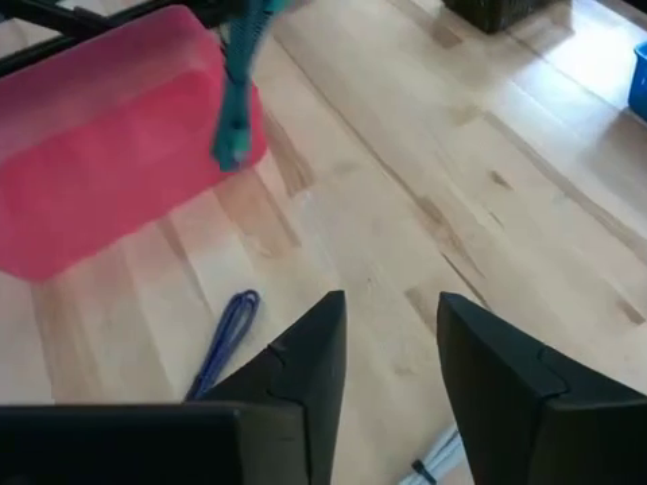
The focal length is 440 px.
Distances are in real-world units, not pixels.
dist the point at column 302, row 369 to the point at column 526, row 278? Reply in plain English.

In the real scene, the point at column 302, row 369 and the point at column 526, row 278 are separated by 295 millimeters, point to point.

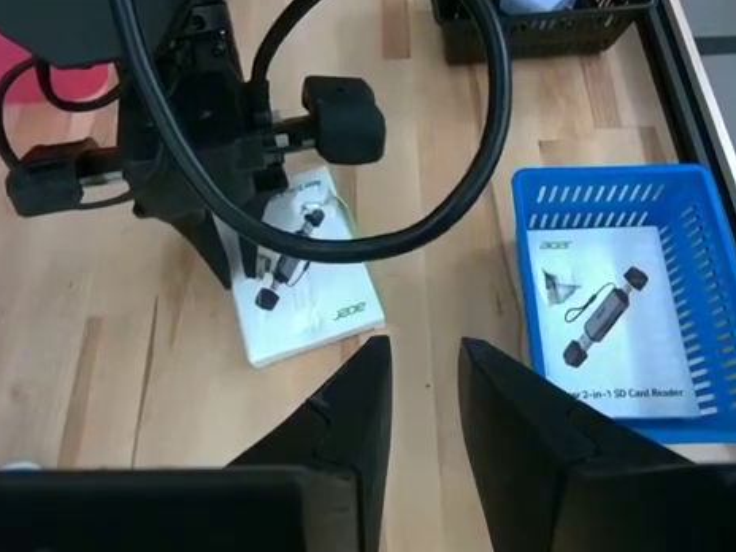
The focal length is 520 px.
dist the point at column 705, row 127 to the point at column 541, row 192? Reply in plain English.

In the real scene, the point at column 705, row 127 and the point at column 541, row 192 are separated by 155 millimeters, point to point.

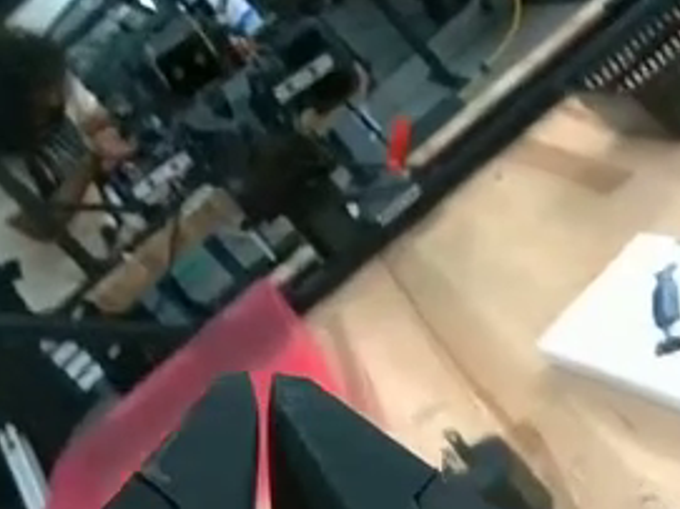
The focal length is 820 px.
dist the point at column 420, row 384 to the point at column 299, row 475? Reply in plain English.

In the real scene, the point at column 420, row 384 and the point at column 299, row 475 are separated by 455 millimeters, point to point.

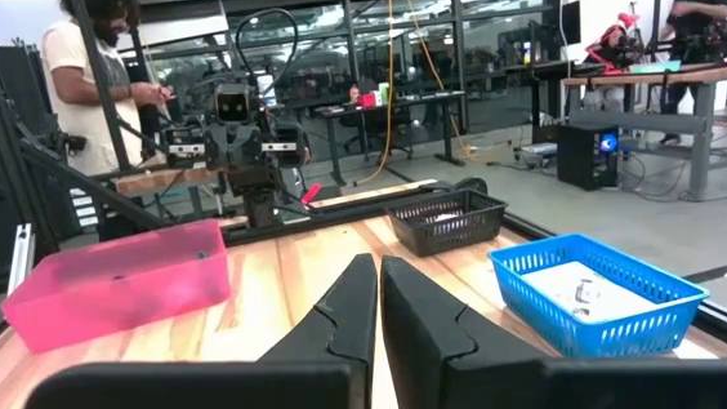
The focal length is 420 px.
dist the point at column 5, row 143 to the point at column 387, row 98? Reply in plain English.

In the real scene, the point at column 5, row 143 and the point at column 387, row 98 are separated by 3678 millimeters, point to point.

